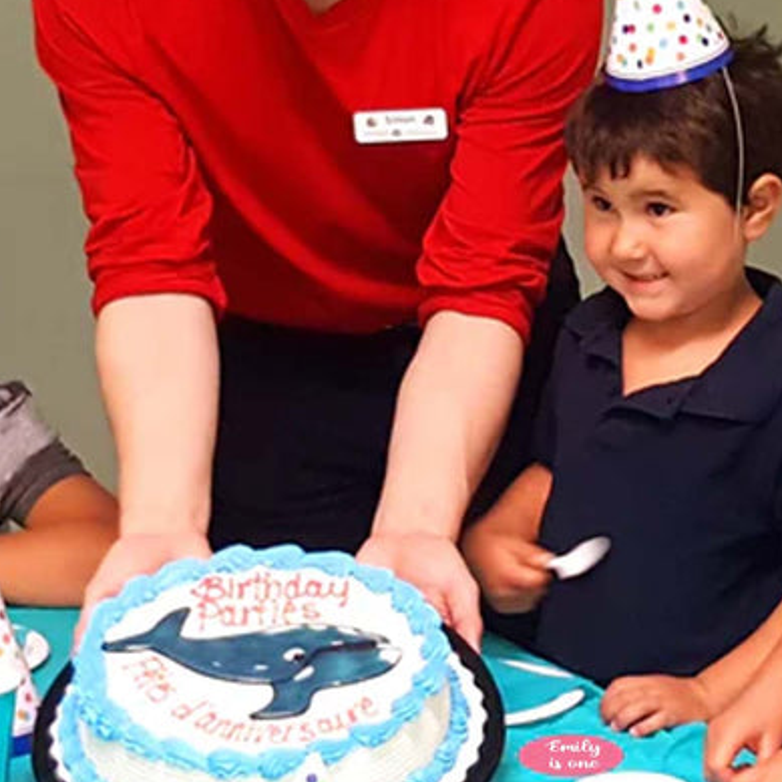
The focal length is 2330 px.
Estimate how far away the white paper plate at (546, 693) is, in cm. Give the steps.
Endpoints: (501, 693), (587, 693)
Actual span ≈ 6.6 cm
Span in the image = 587 − 501 = 86 px
Depth = focal length × actual span / span in the image = 2330 × 6.6 / 86 = 178.8 cm
